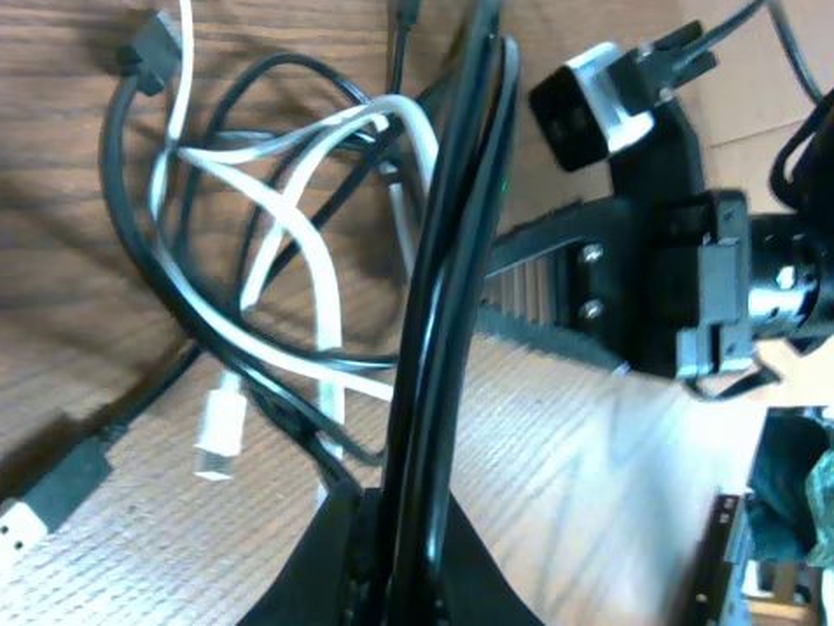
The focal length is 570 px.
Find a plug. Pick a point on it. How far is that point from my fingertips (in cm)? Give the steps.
Where the fingertips would meet: pixel (386, 512), depth: about 9.5 cm
Plug: pixel (35, 511), depth: about 14.3 cm
Forward = object depth - fingertip depth = 14.3 - 9.5 = 4.8 cm
Right of the fingertips: about -8.9 cm
Down from the fingertips: about 1.7 cm
Total distance = sqrt(forward^2 + right^2 + down^2) = sqrt(4.8^2 + (-8.9)^2 + 1.7^2) = 10.3 cm
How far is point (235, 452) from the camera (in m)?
0.187
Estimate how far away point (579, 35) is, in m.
0.491
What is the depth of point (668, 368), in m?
0.193
